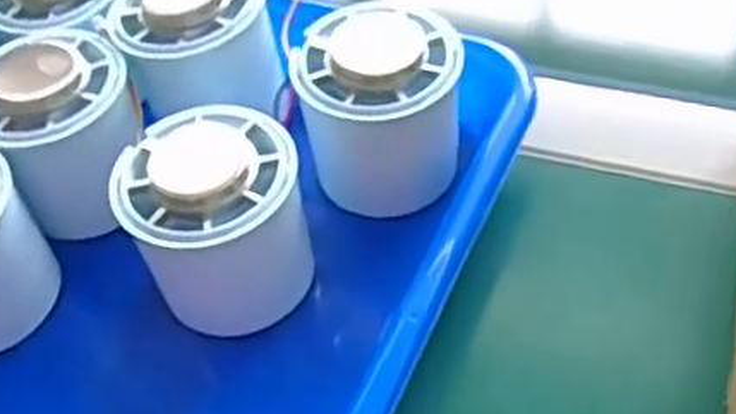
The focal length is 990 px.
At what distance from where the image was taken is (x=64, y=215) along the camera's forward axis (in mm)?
336

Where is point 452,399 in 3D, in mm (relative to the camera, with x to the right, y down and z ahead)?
(27, 62, 318)

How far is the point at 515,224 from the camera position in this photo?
0.35 metres

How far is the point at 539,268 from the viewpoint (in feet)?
1.12

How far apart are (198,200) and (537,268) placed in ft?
0.41

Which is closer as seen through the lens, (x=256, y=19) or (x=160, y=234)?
(x=160, y=234)

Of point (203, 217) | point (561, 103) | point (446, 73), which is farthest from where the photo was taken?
point (561, 103)

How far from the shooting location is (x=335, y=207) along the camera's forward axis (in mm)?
351

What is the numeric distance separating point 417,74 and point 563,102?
475mm

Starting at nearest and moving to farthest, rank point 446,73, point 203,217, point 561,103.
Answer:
point 203,217
point 446,73
point 561,103

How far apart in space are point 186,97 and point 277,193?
0.246ft

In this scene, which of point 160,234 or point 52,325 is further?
point 52,325

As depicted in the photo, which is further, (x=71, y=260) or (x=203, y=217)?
(x=71, y=260)

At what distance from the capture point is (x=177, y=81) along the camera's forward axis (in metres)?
0.34

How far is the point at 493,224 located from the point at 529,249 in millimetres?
17

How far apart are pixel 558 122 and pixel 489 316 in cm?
46.0

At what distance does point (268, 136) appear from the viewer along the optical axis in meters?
0.30

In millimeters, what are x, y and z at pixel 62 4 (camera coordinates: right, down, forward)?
(-109, -73, 358)

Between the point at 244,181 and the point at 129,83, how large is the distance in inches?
2.77

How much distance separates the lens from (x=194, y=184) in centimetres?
28.9

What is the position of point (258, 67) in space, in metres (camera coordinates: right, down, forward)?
(-0.038, -0.049, 0.348)

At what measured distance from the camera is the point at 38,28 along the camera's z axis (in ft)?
1.16

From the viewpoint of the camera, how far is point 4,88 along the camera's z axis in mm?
325
